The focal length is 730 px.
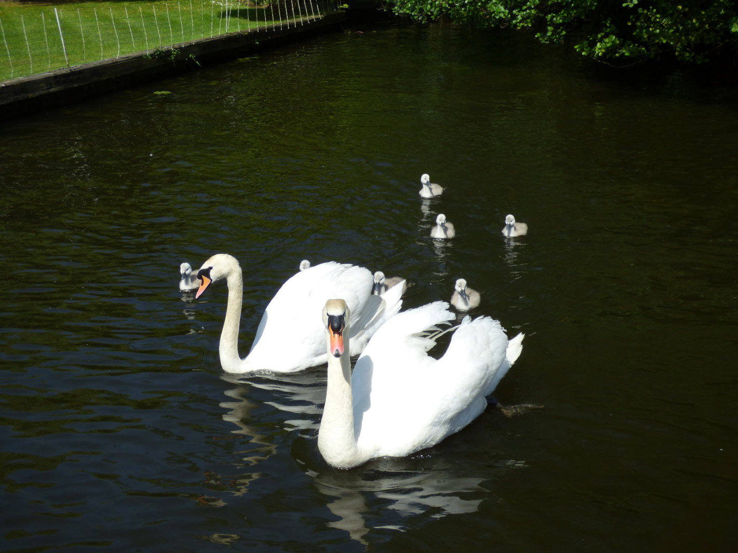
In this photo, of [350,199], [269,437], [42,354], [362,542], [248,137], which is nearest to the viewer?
[362,542]

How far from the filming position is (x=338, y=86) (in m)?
21.8

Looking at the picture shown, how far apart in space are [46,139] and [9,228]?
5814 mm

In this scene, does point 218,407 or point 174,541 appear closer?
point 174,541

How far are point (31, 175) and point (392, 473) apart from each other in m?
10.7

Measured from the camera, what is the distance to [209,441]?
21.1ft

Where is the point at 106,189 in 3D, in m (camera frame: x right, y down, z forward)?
(-4.67, -1.54, 13.05)

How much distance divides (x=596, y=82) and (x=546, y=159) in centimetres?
818

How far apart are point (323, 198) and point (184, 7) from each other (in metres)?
24.7

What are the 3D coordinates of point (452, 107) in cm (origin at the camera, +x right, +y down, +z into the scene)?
(215, -437, 1897)

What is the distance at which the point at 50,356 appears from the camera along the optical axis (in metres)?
7.70

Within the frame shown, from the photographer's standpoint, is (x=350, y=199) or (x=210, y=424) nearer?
(x=210, y=424)

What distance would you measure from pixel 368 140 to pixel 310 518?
1168 centimetres

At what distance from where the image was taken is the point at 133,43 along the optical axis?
24875 mm

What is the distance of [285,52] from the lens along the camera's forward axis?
91.8ft

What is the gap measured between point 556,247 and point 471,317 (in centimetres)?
248

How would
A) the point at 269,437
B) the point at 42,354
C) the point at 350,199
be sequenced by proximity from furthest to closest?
the point at 350,199, the point at 42,354, the point at 269,437

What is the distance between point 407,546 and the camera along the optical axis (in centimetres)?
522

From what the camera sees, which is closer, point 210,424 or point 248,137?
point 210,424

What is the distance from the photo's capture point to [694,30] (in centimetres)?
1852

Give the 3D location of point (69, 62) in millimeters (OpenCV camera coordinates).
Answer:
(-8678, -6216, 21297)

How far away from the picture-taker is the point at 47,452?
20.3 ft

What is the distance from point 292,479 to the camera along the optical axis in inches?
234
